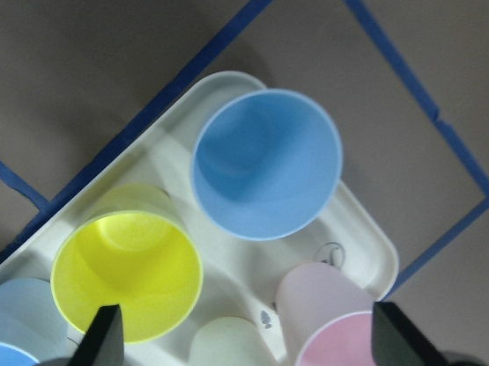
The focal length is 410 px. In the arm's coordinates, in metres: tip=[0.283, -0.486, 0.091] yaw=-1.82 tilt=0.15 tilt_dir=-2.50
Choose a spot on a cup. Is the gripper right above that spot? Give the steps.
Cup: pixel (131, 258)
Going straight down, the gripper lands at: (213, 217)
Gap right in the image ≈ -0.054 m
Gap up in the image ≈ -0.020 m
Image right, in the arm's axes = (cos(yaw), sin(yaw)) = (cos(-1.82), sin(-1.82)) = (-0.247, -0.969)
Image up, in the arm's axes = (-sin(yaw), cos(yaw)) = (0.969, -0.247)
Move = gap right · image right + gap up · image up = -0.054 · (-0.247, -0.969) + (-0.020) · (0.969, -0.247) = (-0.006, 0.057) m
Target = tip + move = (0.283, -0.486) + (-0.006, 0.057) = (0.277, -0.429) m
Length of the move = √((-0.006)² + 0.057²) = 0.057 m
Lined up (within 0.02 m)? 0.057 ≥ 0.02, so no
